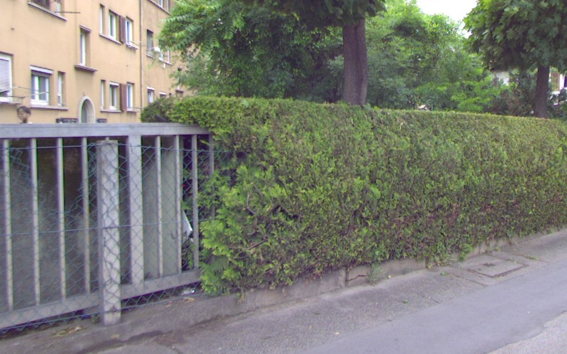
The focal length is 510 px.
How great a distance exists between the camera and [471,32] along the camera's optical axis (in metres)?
8.09

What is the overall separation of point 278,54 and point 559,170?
7.65 metres

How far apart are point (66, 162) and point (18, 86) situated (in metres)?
13.3

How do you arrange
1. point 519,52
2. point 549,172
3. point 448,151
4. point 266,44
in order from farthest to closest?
point 266,44 > point 519,52 > point 549,172 > point 448,151

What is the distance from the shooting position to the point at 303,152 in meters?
3.95

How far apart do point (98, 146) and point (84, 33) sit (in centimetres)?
1808

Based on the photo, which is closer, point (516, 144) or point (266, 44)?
point (516, 144)

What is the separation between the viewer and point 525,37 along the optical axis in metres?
6.96

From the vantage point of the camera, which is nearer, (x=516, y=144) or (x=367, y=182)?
(x=367, y=182)

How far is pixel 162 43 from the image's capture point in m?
12.8

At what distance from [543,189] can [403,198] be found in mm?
2912

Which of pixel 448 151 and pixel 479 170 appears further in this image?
pixel 479 170

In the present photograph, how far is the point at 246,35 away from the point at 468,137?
8.75m

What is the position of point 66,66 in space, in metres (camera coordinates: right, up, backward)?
(-7.39, 3.64, -17.74)

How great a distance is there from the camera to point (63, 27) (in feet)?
57.1

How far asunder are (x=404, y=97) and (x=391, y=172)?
7.42 metres

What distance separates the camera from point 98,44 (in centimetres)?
2043

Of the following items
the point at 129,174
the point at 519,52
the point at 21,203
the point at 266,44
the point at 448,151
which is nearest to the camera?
the point at 21,203

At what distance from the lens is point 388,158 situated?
4587 millimetres

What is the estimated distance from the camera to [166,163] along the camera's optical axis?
3642mm

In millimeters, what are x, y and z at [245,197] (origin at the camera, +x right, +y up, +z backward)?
(-272, -139, -3716)

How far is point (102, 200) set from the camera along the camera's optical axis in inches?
128

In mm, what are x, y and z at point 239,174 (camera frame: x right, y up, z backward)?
(-321, 22, -3785)
